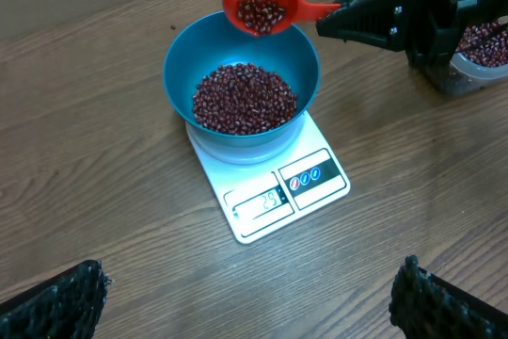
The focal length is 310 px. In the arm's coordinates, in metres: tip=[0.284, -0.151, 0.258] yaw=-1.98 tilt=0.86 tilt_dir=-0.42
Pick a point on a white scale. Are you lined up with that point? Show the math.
White scale: at (278, 179)
Where the gripper would land if lowered straight down: (248, 294)
Error right in the picture: about 0.034 m
Error up in the picture: about 0.127 m
Picture right, in the arm's axes = (cos(yaw), sin(yaw)) = (cos(-1.98), sin(-1.98)) = (-0.398, -0.917)
Picture up, in the arm's axes = (-sin(yaw), cos(yaw)) = (0.917, -0.398)
Move = error right * picture right + error up * picture up = 0.034 * (-0.398, -0.917) + 0.127 * (0.917, -0.398) = (0.103, -0.082) m
Target = tip + move = (0.284, -0.151) + (0.103, -0.082) = (0.387, -0.233) m
Length of the move = sqrt(0.103^2 + (-0.082)^2) = 0.132 m
Lined up (within 0.02 m)? 0.132 >= 0.02, so no
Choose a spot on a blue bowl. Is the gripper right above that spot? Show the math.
Blue bowl: at (212, 45)
Where the gripper would land if lowered straight down: (248, 294)
Error right in the picture: about -0.049 m
Error up in the picture: about 0.282 m
Picture right, in the arm's axes = (cos(yaw), sin(yaw)) = (cos(-1.98), sin(-1.98)) = (-0.398, -0.917)
Picture up, in the arm's axes = (-sin(yaw), cos(yaw)) = (0.917, -0.398)
Move = error right * picture right + error up * picture up = -0.049 * (-0.398, -0.917) + 0.282 * (0.917, -0.398) = (0.278, -0.067) m
Target = tip + move = (0.284, -0.151) + (0.278, -0.067) = (0.562, -0.218) m
Length of the move = sqrt(0.278^2 + (-0.067)^2) = 0.286 m
Lined up (within 0.02 m)? 0.286 >= 0.02, so no
